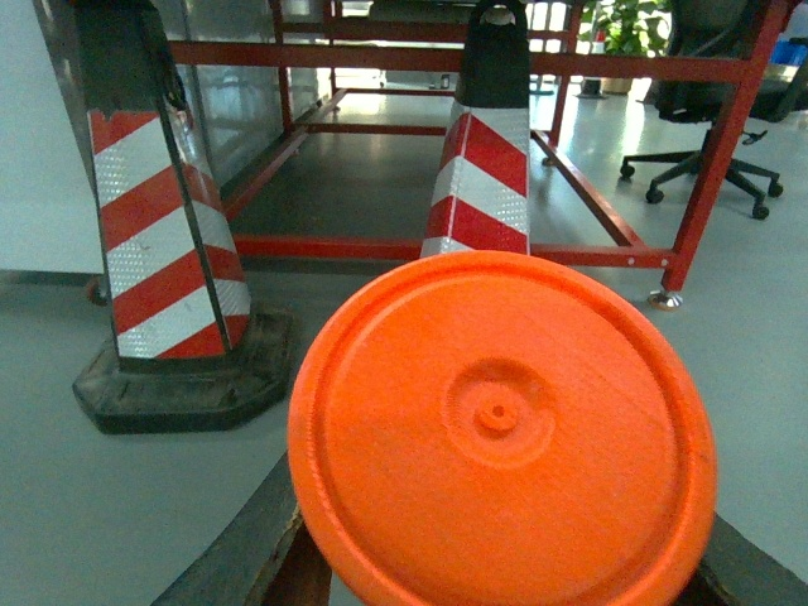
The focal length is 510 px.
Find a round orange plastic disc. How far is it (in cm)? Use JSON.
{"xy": [500, 441], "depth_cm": 6.4}
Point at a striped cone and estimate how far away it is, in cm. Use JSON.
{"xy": [192, 360], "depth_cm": 88.0}
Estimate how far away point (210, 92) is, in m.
1.590
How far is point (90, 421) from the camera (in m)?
0.895
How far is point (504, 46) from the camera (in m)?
0.747
